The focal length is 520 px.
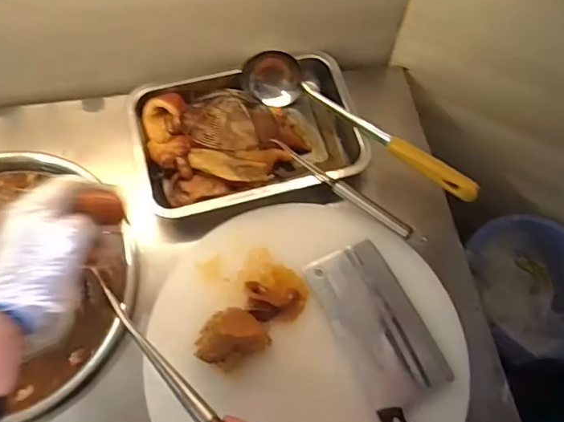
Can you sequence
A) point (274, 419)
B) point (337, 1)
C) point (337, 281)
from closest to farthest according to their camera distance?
1. point (274, 419)
2. point (337, 281)
3. point (337, 1)

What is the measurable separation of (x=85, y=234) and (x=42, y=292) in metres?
0.062

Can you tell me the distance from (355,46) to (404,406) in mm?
522

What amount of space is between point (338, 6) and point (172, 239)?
1.432ft

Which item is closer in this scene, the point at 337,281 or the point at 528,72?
the point at 337,281

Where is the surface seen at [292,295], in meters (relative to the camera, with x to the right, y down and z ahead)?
(0.011, 0.100, 0.617)

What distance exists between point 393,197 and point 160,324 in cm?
36.6

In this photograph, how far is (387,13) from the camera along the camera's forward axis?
755mm

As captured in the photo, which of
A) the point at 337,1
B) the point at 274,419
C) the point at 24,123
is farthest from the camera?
the point at 24,123

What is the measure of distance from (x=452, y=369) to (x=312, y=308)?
171 millimetres

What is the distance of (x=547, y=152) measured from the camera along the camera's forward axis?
1.263 m

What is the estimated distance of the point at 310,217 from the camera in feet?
2.230

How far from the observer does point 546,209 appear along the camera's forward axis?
1.278 m

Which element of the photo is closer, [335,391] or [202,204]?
[335,391]

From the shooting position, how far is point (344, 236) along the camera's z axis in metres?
0.671

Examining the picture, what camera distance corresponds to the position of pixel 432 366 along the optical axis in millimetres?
602

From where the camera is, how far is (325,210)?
681mm

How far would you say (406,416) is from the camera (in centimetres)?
58.3

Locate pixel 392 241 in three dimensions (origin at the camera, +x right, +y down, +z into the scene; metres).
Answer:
(0.139, 0.038, 0.657)

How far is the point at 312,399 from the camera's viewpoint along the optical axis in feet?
1.927

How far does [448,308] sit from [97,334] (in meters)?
0.425

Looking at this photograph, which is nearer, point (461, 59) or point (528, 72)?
point (528, 72)

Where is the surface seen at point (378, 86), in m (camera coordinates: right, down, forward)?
(0.156, -0.204, 0.839)
